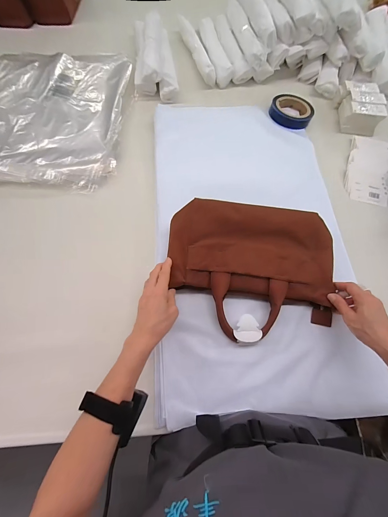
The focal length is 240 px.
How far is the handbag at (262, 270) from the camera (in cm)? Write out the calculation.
Endpoints: (171, 270), (333, 270)
Actual span: about 29.5 cm
Apparent span = 333 - 171 = 162 px
Distance from the camera = focal length * actual span / apparent span = 240 * 29.5 / 162 = 43.7 cm
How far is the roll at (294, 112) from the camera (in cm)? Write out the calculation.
Endpoints: (268, 112), (314, 112)
Actual span: about 12.2 cm
Apparent span = 314 - 268 = 46 px
Distance from the camera = focal length * actual span / apparent span = 240 * 12.2 / 46 = 63.7 cm
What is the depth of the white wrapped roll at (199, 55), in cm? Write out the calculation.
Endpoints: (178, 15), (215, 86)
Actual span: about 23.8 cm
Apparent span = sqrt((215 - 178)^2 + (86 - 15)^2) = 80 px
Distance from the camera = focal length * actual span / apparent span = 240 * 23.8 / 80 = 71.4 cm
